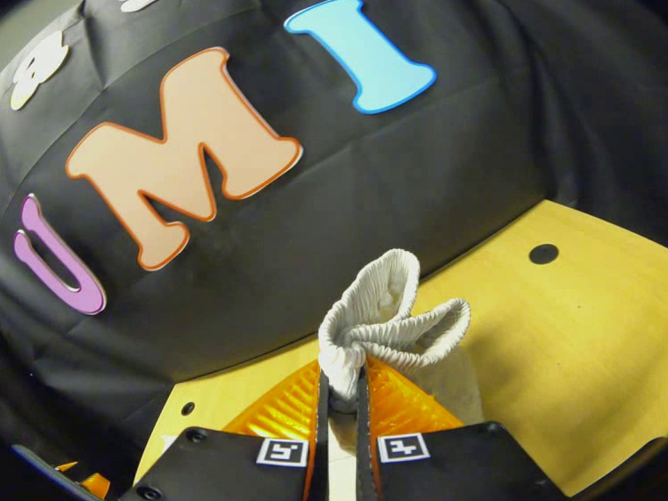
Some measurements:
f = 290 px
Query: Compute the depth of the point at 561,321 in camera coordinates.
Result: About 29.7 centimetres.
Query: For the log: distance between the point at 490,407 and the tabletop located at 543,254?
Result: About 33.9 centimetres.
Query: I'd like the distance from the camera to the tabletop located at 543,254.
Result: About 43.4 centimetres.
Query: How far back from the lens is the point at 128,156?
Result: About 36.2 centimetres.
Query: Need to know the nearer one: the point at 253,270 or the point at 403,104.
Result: The point at 403,104.
